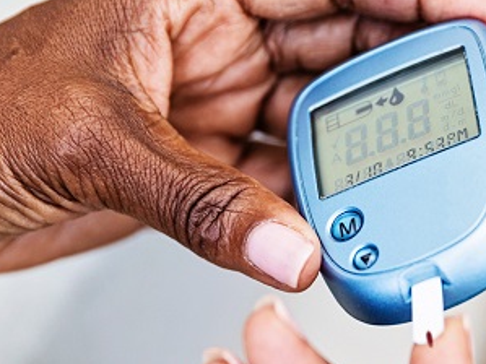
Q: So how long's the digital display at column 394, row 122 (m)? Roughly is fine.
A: 0.04 m.
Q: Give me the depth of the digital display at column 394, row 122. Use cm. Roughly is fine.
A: 46 cm.
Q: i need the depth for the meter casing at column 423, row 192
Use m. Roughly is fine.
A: 0.44 m.
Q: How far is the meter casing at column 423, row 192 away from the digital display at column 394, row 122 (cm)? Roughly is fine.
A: 3 cm.
